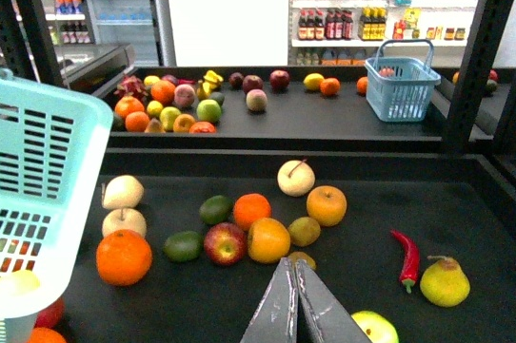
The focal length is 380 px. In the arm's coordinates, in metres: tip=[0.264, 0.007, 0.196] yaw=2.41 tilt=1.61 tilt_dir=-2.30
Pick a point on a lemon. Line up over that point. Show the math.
Lemon: pixel (12, 283)
Spot straight below the gripper: below the image
Offset right in the image ≈ -0.299 m
Offset up in the image ≈ 0.249 m
Image right, in the arm's axes = (cos(yaw), sin(yaw)) = (cos(2.41), sin(2.41)) = (-0.744, 0.668)
Image up, in the arm's axes = (-sin(yaw), cos(yaw)) = (-0.668, -0.744)
Move = offset right · image right + offset up · image up = -0.299 · (-0.744, 0.668) + 0.249 · (-0.668, -0.744) = (0.056, -0.385) m
Goal = tip + move = (0.264, 0.007) + (0.056, -0.385) = (0.320, -0.378) m
Length of the move = √(0.056² + (-0.385)²) = 0.389 m
Lined up before the move (within 0.02 m)? 0.389 ≥ 0.02, so no
